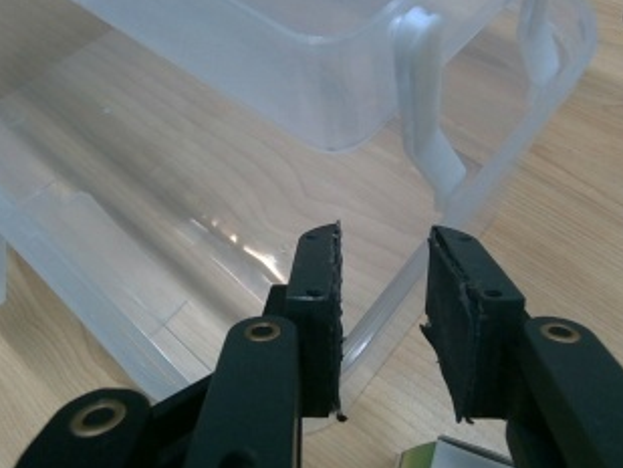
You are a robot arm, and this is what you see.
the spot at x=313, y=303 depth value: 7.6 cm
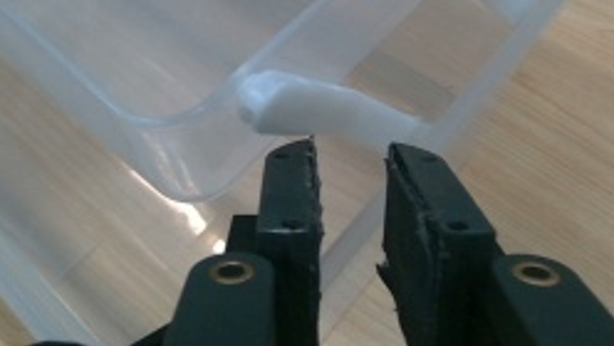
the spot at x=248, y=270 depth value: 7.3 cm
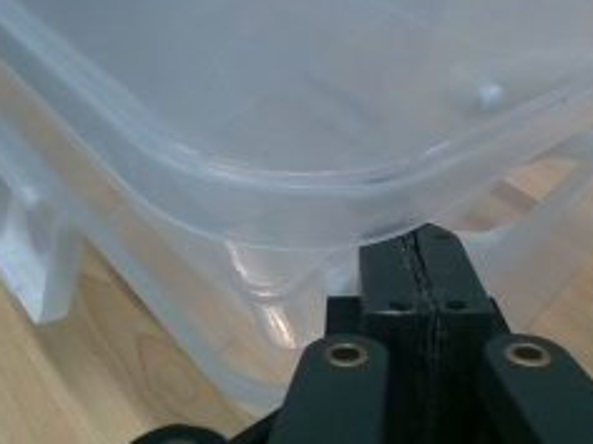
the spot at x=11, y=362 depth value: 27.2 cm
